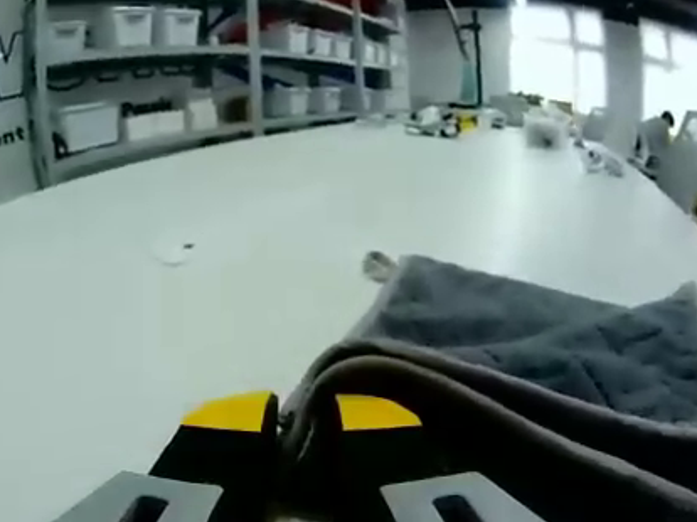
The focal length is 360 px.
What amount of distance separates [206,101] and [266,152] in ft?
6.308

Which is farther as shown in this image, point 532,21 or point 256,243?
point 532,21

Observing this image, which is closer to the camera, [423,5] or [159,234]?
[159,234]

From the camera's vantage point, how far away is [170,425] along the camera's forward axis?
5.20 inches

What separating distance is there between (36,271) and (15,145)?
2.218 metres

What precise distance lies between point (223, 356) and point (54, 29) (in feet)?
6.987

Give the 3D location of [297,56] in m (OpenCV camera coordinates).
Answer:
(-0.383, -1.706, 2.624)

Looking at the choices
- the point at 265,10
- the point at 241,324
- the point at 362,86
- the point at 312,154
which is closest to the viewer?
the point at 241,324

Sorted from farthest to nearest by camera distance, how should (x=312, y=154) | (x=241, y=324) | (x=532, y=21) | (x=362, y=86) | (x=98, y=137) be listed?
(x=532, y=21), (x=362, y=86), (x=98, y=137), (x=312, y=154), (x=241, y=324)

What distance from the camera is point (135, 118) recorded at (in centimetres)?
185.5

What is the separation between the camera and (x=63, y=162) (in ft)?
4.521

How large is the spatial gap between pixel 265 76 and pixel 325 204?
3.384 meters

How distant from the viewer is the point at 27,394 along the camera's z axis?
123 mm

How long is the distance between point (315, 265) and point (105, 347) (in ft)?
0.542

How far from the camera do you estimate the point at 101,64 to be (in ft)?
5.761

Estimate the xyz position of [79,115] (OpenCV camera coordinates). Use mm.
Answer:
(-1491, -814, 1472)

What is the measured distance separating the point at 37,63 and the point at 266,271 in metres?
1.822

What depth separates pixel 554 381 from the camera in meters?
0.142

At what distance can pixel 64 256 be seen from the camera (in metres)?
0.279

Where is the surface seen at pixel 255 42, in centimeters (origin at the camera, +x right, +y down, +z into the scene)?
(-61.5, -153.5, 212.3)

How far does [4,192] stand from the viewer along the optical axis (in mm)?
1414

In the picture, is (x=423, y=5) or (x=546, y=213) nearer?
(x=546, y=213)

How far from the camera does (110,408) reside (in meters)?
0.133
